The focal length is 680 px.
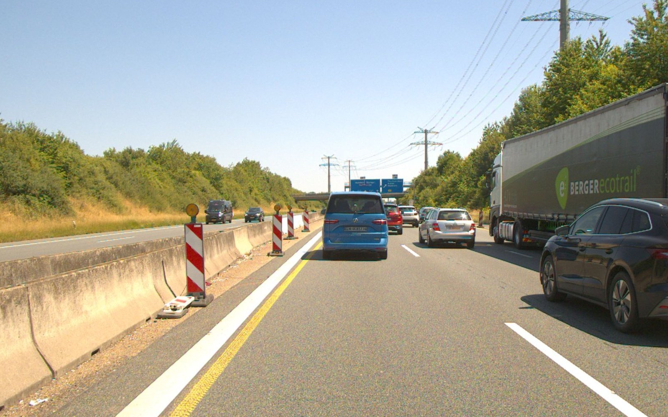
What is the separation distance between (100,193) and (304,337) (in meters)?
69.6

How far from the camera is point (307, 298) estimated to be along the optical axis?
1108 cm

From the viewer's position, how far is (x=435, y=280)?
1385cm

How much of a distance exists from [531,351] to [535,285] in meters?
5.98

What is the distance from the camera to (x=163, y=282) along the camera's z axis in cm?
1032

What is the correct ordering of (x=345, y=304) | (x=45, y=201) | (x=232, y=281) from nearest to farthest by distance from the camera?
(x=345, y=304) < (x=232, y=281) < (x=45, y=201)

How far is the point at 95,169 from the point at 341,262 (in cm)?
6199

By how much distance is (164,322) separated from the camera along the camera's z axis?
902cm

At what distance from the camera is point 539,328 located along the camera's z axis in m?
8.36

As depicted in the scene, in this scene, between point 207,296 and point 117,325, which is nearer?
point 117,325

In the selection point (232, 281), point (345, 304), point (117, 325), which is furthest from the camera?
point (232, 281)

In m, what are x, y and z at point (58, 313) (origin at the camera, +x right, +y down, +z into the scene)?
(-2.54, 0.92, 6.38)

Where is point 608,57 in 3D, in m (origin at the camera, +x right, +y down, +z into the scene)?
(24.97, -13.14, 60.28)

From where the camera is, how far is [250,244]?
923 inches

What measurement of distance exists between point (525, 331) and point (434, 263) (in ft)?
32.0

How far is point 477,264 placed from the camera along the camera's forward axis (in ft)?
58.4

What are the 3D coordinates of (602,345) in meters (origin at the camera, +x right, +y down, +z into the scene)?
(2.98, 1.45, 7.40)

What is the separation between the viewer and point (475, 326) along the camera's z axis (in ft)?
28.1

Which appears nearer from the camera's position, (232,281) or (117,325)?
(117,325)

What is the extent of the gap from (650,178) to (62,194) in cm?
5386

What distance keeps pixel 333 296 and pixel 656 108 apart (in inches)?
312

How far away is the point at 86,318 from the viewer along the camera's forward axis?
697 centimetres

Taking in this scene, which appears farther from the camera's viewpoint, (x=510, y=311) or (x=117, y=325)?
(x=510, y=311)
